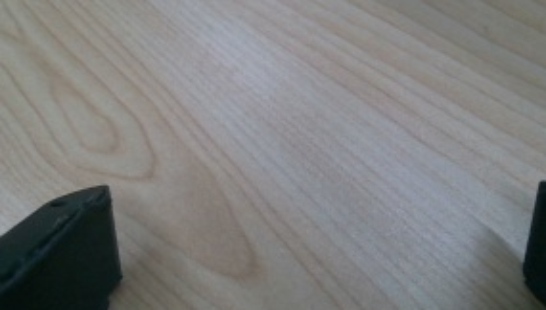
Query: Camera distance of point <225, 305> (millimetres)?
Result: Point <225, 305> sits about 91 mm away.
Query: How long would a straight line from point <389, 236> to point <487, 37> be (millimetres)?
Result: Straight line: 73 mm.
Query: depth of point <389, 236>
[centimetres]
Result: Close to 9.7 cm.
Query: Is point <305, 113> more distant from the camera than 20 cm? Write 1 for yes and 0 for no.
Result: 0
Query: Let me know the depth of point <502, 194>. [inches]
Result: The camera is 4.0 in from point <502, 194>.
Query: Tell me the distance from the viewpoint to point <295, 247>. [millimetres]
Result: Roughly 97 mm.
